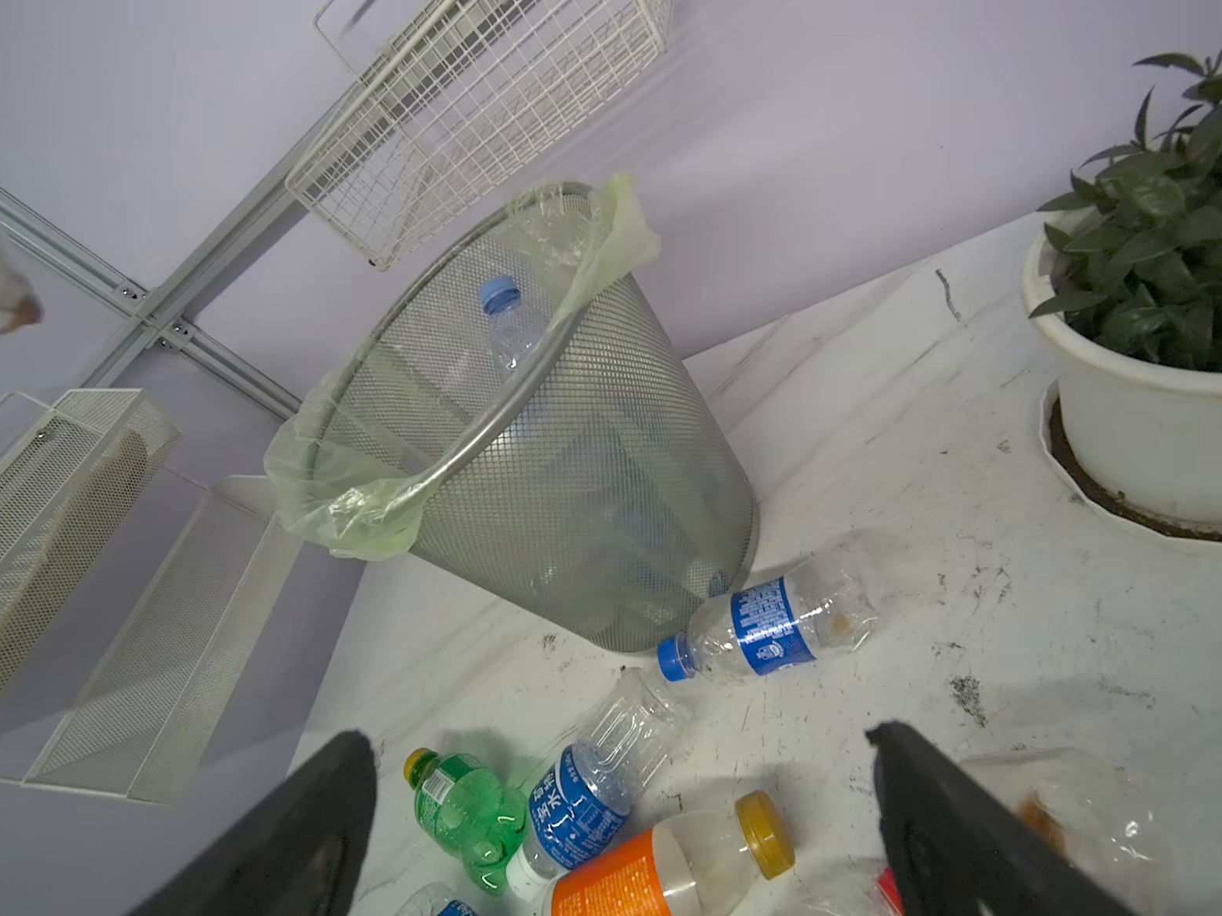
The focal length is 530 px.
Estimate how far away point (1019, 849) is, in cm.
6.3
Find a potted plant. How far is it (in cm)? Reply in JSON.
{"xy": [1199, 274], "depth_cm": 22.8}
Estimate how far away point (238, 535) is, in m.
0.664
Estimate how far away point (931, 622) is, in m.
0.353
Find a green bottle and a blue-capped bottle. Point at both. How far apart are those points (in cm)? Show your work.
Green bottle: at (466, 806), depth ~ 42.0 cm
Blue-capped bottle: at (799, 618), depth ~ 34.7 cm
Gap across the image ~ 29.0 cm
Depth gap = 42.0 - 34.7 = 7.3 cm
Total distance = sqrt(gap across the image**2 + depth gap**2) = sqrt(29.0**2 + 7.3**2) = 29.9 cm
